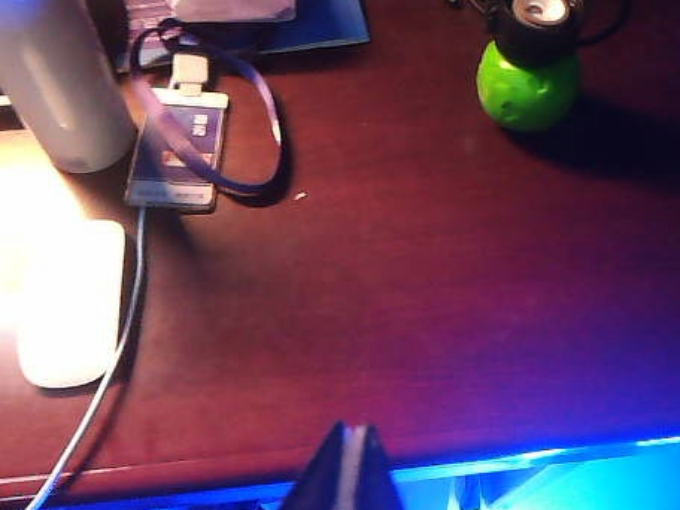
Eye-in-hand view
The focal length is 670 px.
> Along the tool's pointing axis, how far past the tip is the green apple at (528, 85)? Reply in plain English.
The green apple at (528, 85): 404 millimetres.
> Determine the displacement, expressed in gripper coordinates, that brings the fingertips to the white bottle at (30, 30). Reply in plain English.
Measured from the fingertips in the gripper's own frame, the white bottle at (30, 30) lies 211 millimetres left, 40 millimetres down and 303 millimetres forward.
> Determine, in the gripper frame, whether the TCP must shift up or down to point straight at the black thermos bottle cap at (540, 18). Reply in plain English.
For pointing at the black thermos bottle cap at (540, 18), the required vertical shift in the tool frame is down.
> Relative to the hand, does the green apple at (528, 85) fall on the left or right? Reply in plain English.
For the green apple at (528, 85), it's right.
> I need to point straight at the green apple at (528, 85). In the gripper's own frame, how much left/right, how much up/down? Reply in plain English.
The in-plane displacement from the gripper axis to the green apple at (528, 85) amounts to 87 millimetres right and 113 millimetres down.
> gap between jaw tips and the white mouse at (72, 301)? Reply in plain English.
Looks like 408 millimetres.
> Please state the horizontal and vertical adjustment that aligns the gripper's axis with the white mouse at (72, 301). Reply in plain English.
Aligning the claw with the white mouse at (72, 301) in gripper coordinates takes 216 millimetres left and 211 millimetres down.
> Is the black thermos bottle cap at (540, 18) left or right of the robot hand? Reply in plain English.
That's right.
